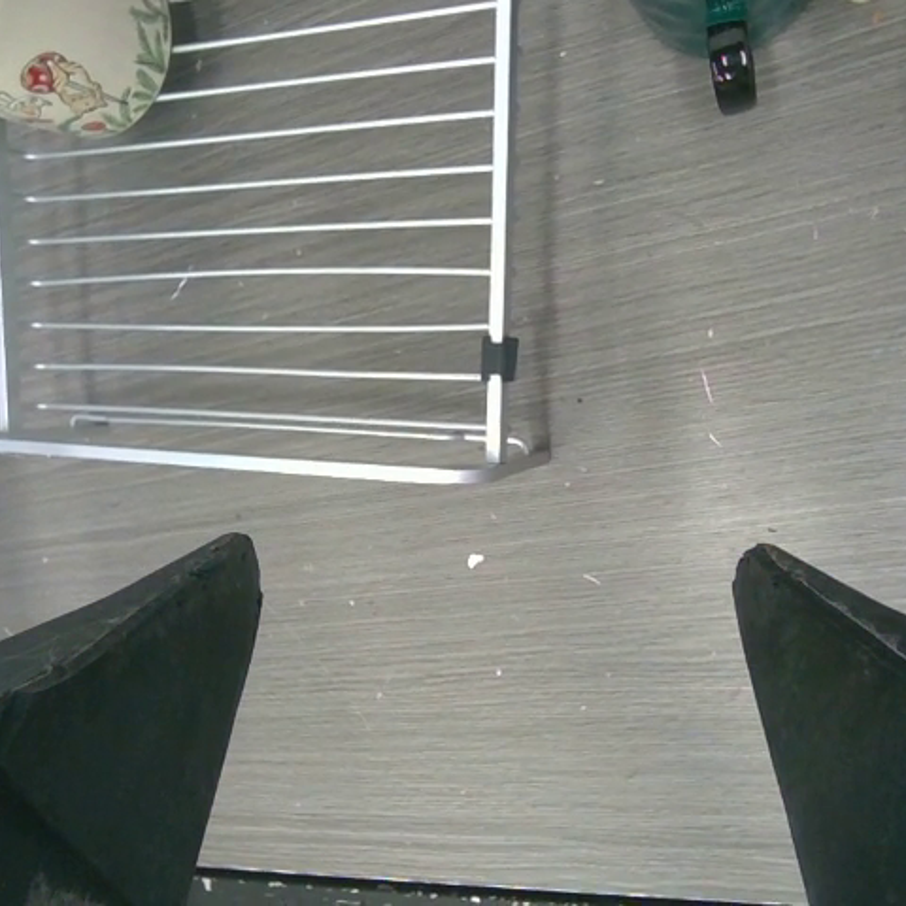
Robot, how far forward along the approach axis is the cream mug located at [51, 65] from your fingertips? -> 288 mm
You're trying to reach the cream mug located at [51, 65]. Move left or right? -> left
